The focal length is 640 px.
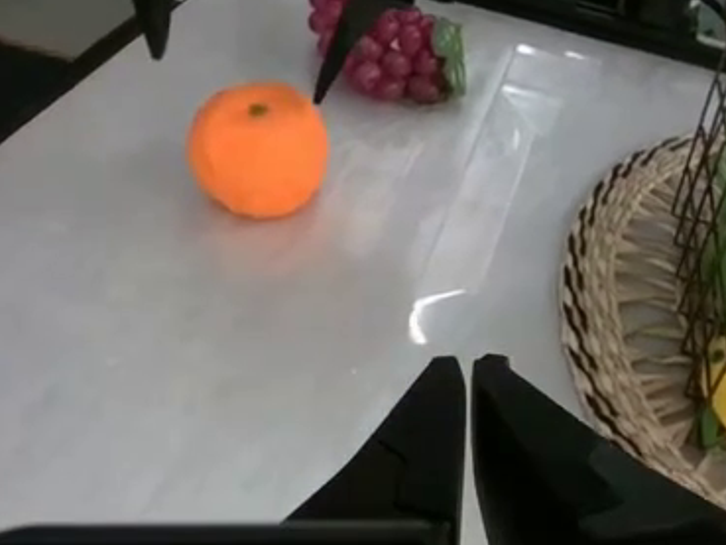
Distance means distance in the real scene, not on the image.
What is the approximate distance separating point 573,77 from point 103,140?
0.33 m

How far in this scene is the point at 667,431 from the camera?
0.28m

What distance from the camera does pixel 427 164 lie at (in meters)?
0.40

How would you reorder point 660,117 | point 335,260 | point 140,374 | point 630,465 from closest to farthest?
1. point 630,465
2. point 140,374
3. point 335,260
4. point 660,117

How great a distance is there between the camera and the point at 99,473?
0.27 metres

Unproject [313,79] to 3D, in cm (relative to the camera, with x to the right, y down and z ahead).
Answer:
(-3.3, -13.5, 45.7)

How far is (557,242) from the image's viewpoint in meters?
0.36

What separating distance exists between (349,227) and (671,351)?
0.601 feet

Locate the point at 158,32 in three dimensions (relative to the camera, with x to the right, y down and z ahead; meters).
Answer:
(-0.099, -0.117, 0.324)

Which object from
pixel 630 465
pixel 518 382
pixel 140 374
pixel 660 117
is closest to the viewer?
pixel 630 465

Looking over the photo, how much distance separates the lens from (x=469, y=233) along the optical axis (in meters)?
0.36

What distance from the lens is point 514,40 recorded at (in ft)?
1.66

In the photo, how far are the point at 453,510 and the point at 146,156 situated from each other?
373 millimetres

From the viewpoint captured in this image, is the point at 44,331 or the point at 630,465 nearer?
the point at 630,465

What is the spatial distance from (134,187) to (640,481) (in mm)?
358

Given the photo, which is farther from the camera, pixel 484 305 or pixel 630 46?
pixel 630 46

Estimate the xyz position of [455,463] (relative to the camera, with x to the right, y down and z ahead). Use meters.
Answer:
(0.010, 0.021, 0.069)

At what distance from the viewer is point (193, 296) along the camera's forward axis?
32.8 cm

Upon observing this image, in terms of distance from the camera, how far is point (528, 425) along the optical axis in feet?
0.25

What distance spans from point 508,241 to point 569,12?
26.2 cm

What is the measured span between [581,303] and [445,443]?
0.27 metres

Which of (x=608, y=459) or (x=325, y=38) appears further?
(x=325, y=38)

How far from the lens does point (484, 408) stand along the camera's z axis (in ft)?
0.29
